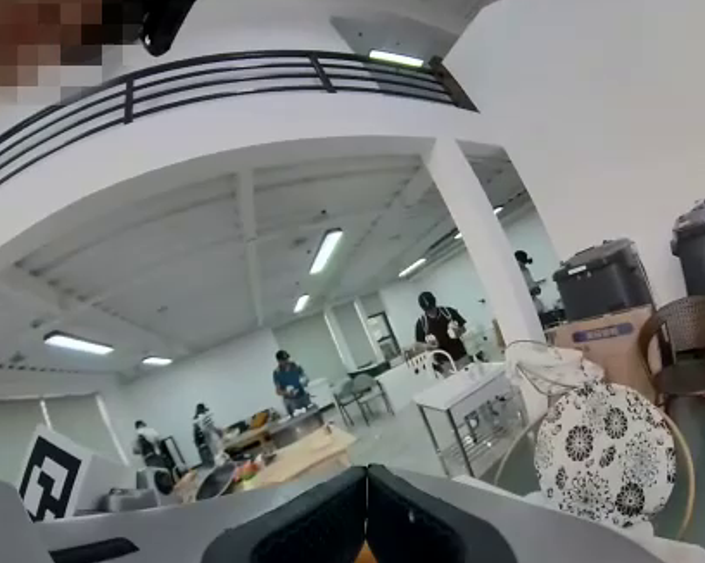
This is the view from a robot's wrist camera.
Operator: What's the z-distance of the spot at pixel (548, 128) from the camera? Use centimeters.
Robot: 186 cm
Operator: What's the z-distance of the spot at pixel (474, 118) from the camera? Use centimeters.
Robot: 233 cm
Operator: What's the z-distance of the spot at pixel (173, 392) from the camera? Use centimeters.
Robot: 446 cm
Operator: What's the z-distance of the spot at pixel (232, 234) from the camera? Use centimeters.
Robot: 257 cm
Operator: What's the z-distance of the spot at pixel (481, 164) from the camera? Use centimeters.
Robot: 310 cm
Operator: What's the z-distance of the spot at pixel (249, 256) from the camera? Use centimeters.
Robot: 282 cm
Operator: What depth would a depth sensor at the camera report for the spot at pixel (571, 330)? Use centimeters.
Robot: 130 cm
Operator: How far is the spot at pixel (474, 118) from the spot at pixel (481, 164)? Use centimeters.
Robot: 89 cm
